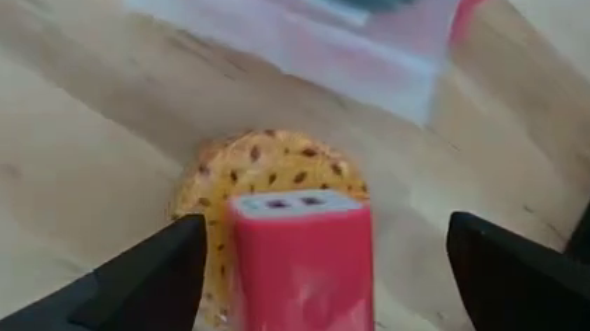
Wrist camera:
The displacement from the fingertips to the red charger near <303, 275> in the end-effector frame is 0.2 inches left, 0.2 inches down and 0.6 inches back.
